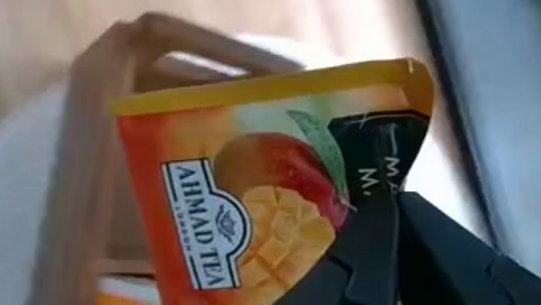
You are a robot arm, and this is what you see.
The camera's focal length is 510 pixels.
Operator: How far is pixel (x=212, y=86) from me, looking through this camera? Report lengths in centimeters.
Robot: Pixel (x=212, y=86) sits about 10.6 cm away.
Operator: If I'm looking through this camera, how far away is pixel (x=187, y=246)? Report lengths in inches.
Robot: 4.6 in, roughly.
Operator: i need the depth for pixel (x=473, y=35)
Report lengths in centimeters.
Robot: I'd estimate 205.6 cm.
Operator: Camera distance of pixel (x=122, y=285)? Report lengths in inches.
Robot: Depth: 6.7 in.
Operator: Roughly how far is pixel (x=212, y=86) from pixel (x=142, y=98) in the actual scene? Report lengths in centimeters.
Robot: Around 1.6 cm, point to point.
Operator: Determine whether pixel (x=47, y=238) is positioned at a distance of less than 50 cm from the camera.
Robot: yes
